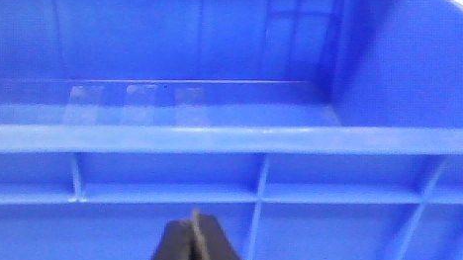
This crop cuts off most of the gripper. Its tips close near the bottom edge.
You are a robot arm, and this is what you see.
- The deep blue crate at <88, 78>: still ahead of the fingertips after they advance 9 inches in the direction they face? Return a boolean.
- True
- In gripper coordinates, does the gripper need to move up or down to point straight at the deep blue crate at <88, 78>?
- Down
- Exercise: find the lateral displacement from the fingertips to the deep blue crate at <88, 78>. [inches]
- Left 3.8 inches
